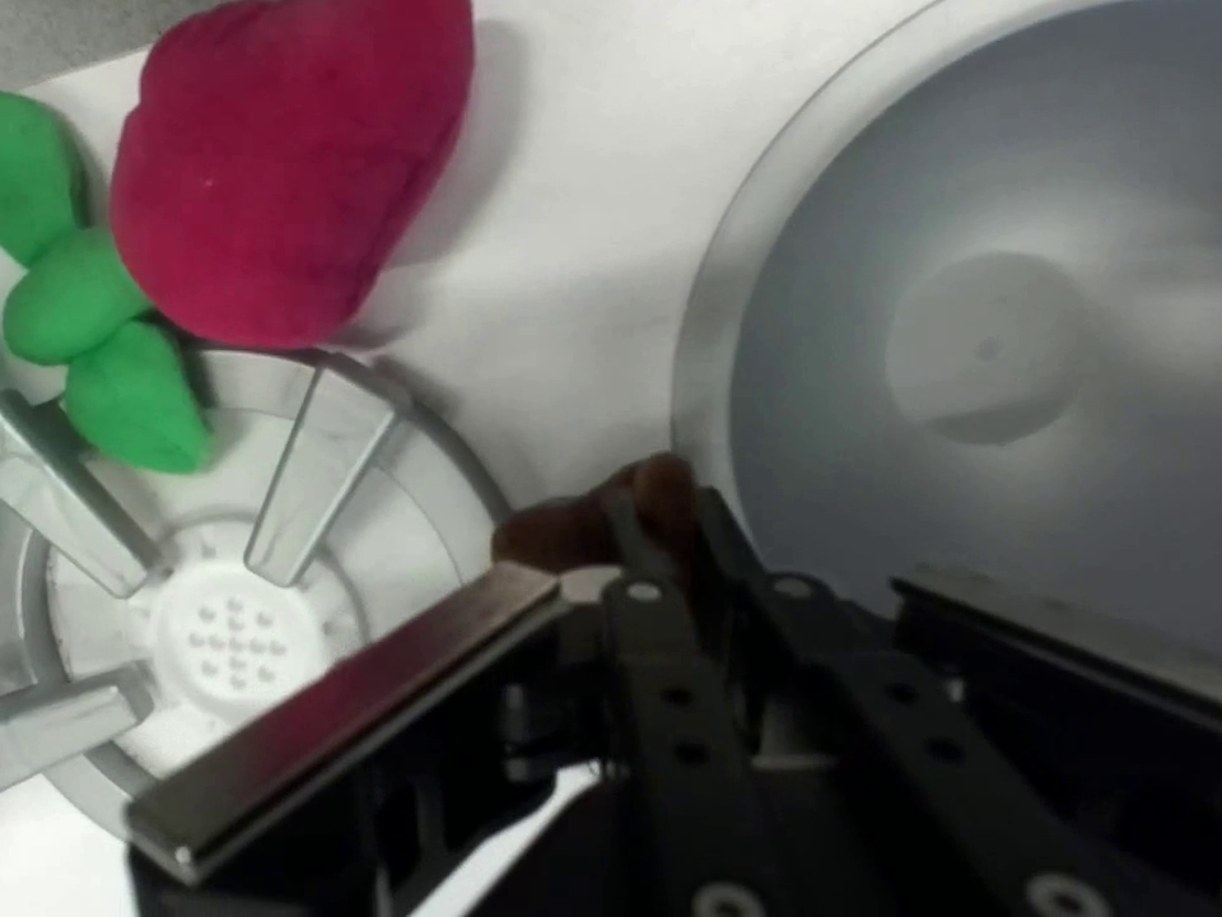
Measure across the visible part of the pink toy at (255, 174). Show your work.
Actual span ≈ 5.6 cm
Edge pixels: (115, 174), (438, 174)
Apparent span = 438 − 115 = 323 px
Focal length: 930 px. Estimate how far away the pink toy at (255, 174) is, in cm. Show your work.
Depth = focal length × actual span ÷ apparent span = 930 × 5.6 ÷ 323 = 16.1 cm
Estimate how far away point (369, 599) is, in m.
0.206
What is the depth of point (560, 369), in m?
0.195
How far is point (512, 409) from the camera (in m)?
0.199
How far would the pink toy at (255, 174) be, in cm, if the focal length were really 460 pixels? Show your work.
Depth = focal length × actual span ÷ apparent span = 460 × 5.6 ÷ 323 = 8.0 cm
